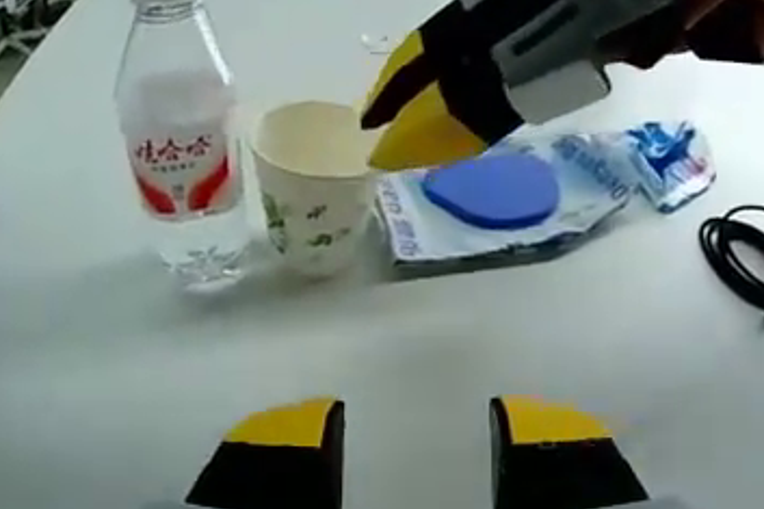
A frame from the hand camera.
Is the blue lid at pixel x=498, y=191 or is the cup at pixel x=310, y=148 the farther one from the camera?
The blue lid is the more distant one.
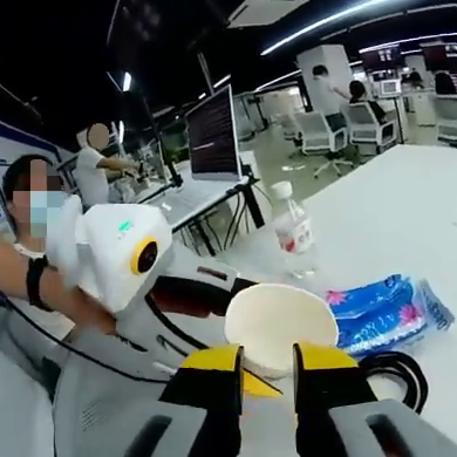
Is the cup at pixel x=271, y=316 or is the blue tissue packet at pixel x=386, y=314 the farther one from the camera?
The blue tissue packet is the more distant one.
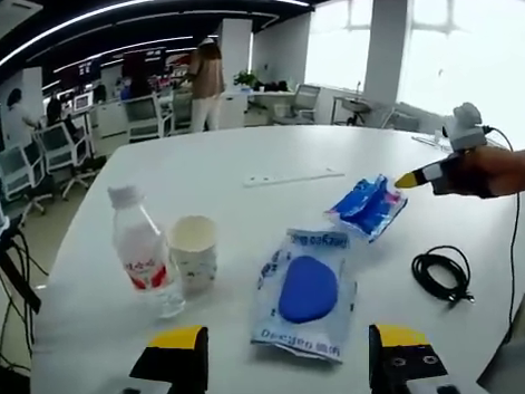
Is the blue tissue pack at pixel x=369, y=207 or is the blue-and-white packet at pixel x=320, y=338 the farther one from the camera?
The blue tissue pack is the more distant one.
